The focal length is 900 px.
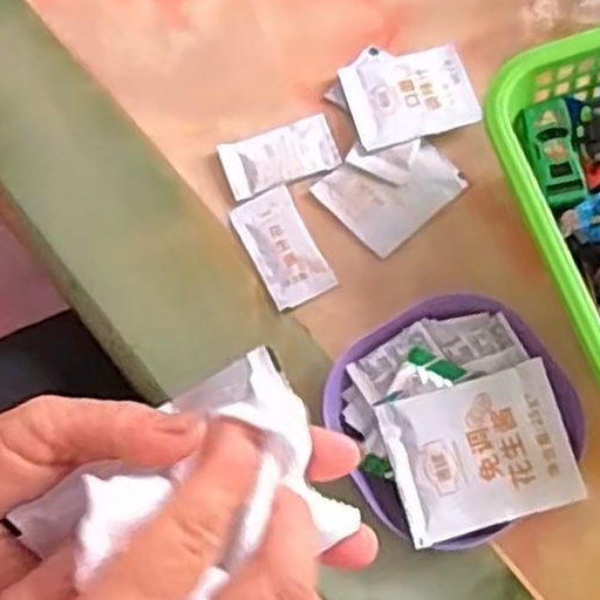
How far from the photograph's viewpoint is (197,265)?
0.556 metres

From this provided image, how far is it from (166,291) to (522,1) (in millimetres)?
306

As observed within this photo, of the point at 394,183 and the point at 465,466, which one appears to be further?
the point at 394,183

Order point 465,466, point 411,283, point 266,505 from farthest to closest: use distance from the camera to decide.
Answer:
point 411,283 → point 465,466 → point 266,505

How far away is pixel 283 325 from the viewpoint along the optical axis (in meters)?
0.541

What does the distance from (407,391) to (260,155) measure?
0.184m

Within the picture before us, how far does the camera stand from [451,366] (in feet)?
1.638

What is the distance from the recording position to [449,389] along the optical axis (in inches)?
19.36

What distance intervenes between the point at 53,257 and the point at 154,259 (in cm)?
6.4

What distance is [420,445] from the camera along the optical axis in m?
0.480

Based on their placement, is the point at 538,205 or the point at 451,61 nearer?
the point at 538,205

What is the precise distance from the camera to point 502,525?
0.469 metres

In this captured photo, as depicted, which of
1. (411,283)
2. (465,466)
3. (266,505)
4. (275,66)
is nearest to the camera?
(266,505)

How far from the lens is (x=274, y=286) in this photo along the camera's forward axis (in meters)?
0.546

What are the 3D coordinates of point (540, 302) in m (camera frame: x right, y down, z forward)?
(0.145, 0.002, 0.537)

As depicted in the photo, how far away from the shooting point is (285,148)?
22.63 inches

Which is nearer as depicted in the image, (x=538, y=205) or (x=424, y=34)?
(x=538, y=205)

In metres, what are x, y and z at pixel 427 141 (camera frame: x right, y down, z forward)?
(0.080, -0.100, 0.569)

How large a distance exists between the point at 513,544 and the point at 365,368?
0.127m

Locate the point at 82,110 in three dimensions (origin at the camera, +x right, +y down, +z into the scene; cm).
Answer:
(-14.1, -12.2, 59.2)

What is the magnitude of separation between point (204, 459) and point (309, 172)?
1.049ft

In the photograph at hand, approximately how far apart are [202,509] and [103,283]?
31.5 cm

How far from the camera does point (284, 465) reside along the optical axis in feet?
0.937
